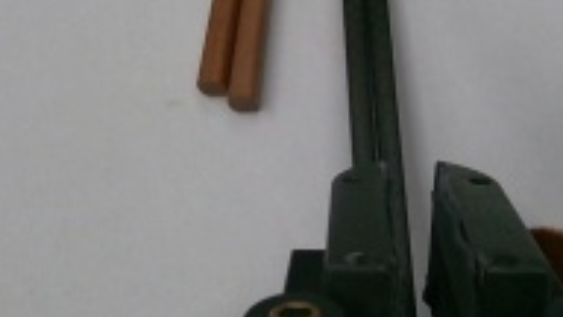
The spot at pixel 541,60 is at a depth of 15.3 centimeters.
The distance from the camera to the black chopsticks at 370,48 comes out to 15.8 centimeters.
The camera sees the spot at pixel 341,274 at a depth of 7.0 centimeters.
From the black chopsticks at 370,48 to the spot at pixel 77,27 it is 8.4 centimeters.
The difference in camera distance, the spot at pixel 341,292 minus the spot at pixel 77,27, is -11.4 centimeters.
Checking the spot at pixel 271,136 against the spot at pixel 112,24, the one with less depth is the spot at pixel 271,136.
